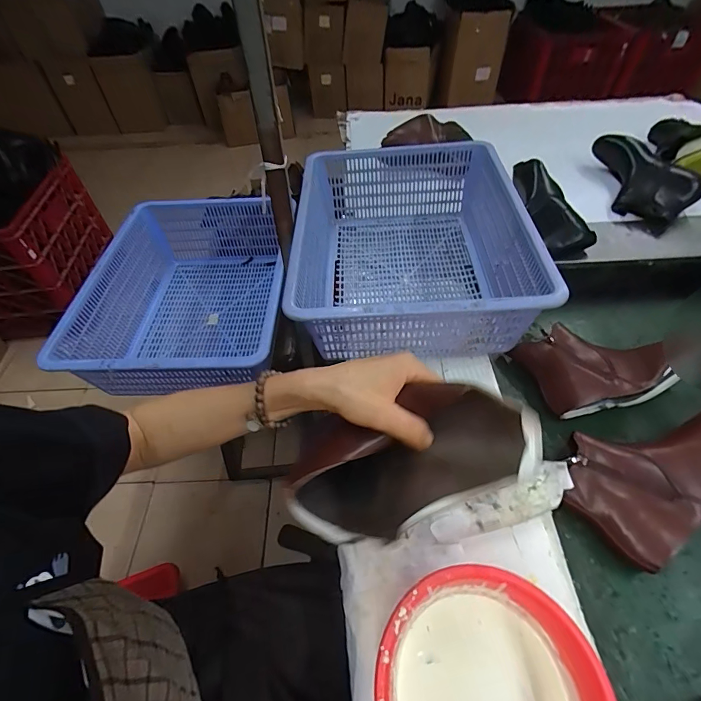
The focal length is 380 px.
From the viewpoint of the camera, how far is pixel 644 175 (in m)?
0.85

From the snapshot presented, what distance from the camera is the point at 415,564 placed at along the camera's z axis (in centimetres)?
44.3

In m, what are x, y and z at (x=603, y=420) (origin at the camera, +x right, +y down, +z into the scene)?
(0.394, 0.109, 0.593)

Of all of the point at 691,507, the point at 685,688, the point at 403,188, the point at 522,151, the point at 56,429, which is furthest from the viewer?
the point at 522,151

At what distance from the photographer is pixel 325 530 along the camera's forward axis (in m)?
0.35

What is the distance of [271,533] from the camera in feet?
3.91

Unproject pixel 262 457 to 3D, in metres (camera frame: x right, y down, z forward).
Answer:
(-0.300, 0.362, 1.292)

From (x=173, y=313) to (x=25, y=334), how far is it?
1344 mm

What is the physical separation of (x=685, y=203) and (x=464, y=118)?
673mm

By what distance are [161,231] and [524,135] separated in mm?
1168

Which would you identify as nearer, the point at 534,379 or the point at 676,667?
the point at 676,667

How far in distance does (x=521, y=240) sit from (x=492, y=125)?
2.897ft

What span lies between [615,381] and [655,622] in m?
0.30

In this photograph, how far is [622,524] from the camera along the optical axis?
0.46m

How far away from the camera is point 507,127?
4.086 feet

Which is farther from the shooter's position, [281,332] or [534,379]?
[281,332]

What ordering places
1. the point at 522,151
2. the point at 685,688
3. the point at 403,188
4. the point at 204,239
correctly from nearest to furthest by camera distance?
the point at 685,688
the point at 403,188
the point at 204,239
the point at 522,151

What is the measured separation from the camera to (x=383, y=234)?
0.85 meters

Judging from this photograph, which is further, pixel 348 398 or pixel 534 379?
pixel 534 379

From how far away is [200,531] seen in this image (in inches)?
48.18

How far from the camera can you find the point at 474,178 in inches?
31.46

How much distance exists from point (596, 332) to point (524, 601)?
1.766ft

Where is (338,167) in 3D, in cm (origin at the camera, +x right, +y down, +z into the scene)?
(-2.5, -37.7, 78.5)
